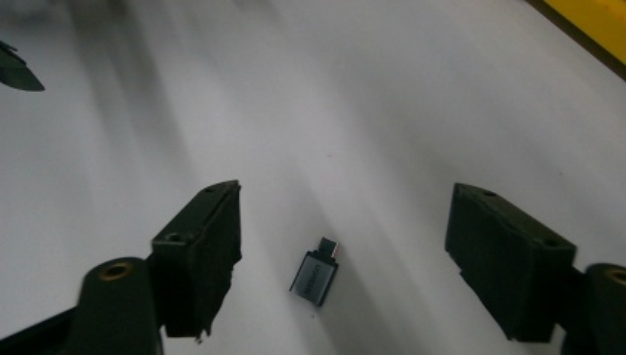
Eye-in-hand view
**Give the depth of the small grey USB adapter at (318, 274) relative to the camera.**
13.1 cm.

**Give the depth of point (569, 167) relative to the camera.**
14.8 cm.

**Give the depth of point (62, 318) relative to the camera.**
5.8 cm.

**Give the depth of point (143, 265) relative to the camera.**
6.5 cm.

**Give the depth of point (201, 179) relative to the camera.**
16.2 cm.

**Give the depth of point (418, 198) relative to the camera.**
14.8 cm.

